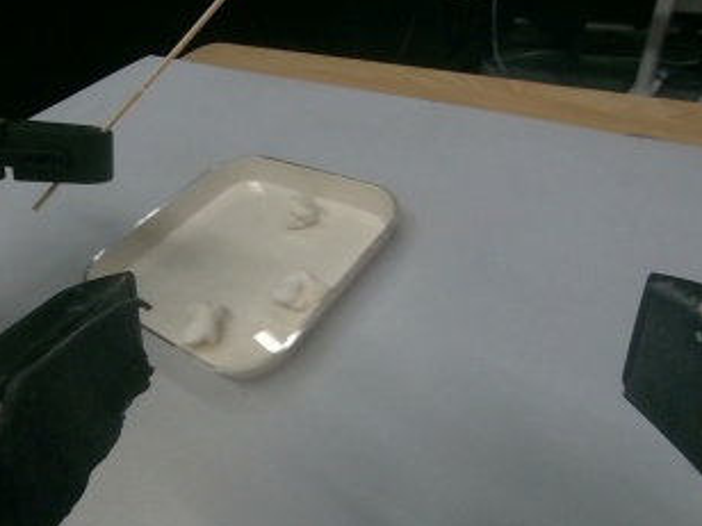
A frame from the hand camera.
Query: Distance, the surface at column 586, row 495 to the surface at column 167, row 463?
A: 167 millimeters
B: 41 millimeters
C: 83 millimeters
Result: A: 167 millimeters
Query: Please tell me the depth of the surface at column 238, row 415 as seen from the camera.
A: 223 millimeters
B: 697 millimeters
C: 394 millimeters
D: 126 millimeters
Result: A: 223 millimeters
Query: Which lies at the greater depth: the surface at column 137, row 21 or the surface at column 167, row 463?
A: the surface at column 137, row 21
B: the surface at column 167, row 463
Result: A: the surface at column 137, row 21
